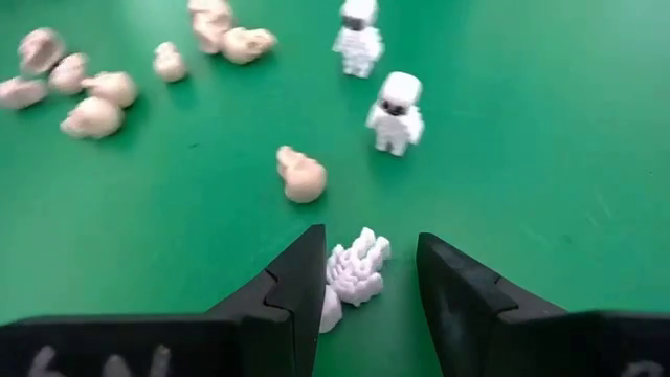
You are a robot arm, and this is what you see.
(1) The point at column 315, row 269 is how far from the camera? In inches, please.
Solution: about 3.5 inches
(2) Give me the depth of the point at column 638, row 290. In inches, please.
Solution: about 4.0 inches
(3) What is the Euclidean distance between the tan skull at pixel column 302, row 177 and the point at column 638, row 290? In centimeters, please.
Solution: about 10.9 centimeters
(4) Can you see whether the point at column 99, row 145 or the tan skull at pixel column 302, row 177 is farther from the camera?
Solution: the point at column 99, row 145
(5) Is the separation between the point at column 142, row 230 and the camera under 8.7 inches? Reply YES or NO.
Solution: YES
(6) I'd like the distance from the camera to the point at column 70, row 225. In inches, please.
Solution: about 4.7 inches
